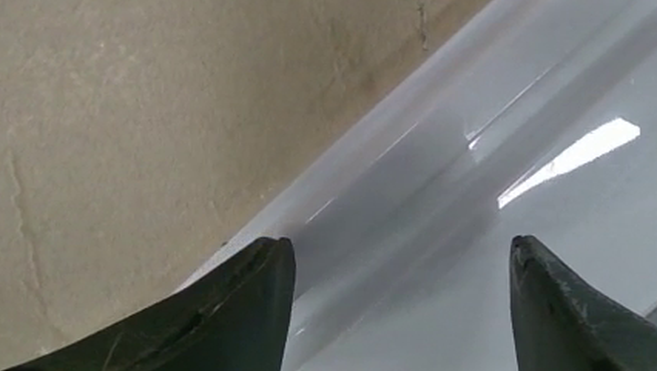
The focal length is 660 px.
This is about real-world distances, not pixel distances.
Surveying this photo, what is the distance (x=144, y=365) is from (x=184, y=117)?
0.09 m

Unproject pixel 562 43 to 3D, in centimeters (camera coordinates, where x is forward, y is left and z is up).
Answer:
(15.5, -5.8, 3.5)

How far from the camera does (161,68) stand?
0.16 metres

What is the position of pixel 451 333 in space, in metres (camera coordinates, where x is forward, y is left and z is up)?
(0.176, -0.033, -0.039)

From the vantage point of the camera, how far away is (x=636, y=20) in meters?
0.15

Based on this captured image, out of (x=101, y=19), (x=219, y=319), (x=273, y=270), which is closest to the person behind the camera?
(x=219, y=319)

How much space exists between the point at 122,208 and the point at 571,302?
0.383ft

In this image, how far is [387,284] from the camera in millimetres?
172

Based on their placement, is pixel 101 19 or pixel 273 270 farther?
pixel 101 19

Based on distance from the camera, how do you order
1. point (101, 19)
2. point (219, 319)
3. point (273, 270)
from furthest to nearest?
point (101, 19) → point (273, 270) → point (219, 319)

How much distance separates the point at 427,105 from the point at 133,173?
74 millimetres

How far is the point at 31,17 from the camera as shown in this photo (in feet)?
0.52

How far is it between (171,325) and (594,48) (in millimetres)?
117

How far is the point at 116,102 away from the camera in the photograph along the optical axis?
166 mm

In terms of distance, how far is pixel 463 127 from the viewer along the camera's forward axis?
0.16 metres

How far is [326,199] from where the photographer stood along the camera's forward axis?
168 mm

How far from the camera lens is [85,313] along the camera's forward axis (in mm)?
184

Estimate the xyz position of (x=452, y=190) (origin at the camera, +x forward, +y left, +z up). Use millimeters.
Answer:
(165, -31, -1)

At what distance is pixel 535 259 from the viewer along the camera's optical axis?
12.1cm

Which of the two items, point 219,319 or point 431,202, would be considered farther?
point 431,202

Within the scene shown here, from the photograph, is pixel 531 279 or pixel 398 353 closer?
pixel 531 279

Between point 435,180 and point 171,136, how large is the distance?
0.07m
